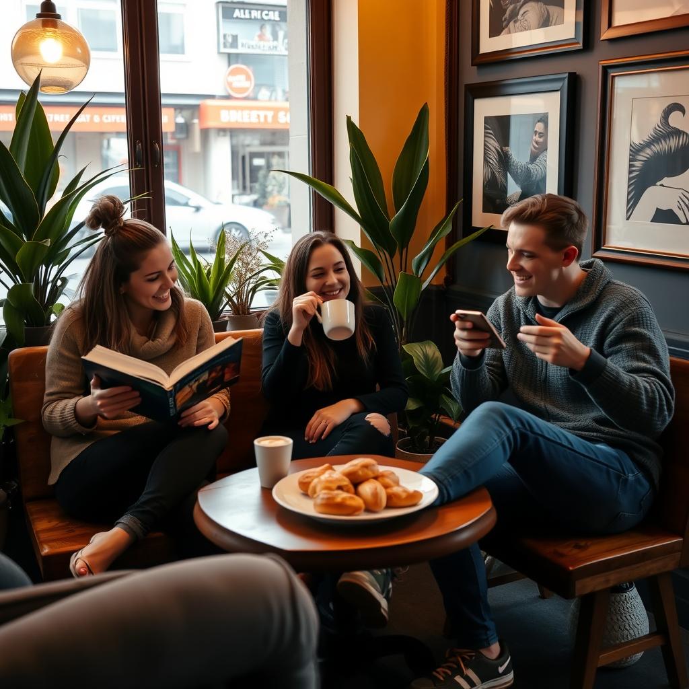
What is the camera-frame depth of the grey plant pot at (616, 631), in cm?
218.2
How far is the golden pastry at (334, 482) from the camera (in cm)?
167.0
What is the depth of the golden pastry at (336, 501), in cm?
159.9
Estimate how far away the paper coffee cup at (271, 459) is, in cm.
185.3
